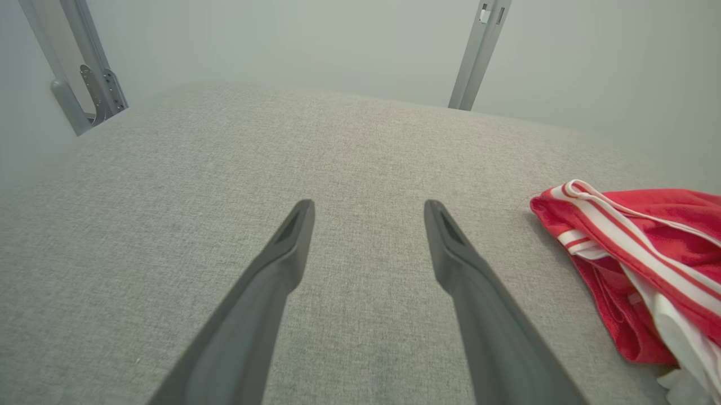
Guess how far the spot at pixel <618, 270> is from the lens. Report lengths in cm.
About 18.1 centimeters.
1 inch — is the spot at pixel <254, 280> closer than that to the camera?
no
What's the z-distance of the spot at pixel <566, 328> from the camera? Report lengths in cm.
That's 17.4 centimeters.
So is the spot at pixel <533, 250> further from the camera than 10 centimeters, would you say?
yes
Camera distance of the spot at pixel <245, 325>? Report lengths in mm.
It's 60 millimeters away.
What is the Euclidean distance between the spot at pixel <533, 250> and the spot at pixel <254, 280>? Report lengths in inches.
Just about 8.7 inches.
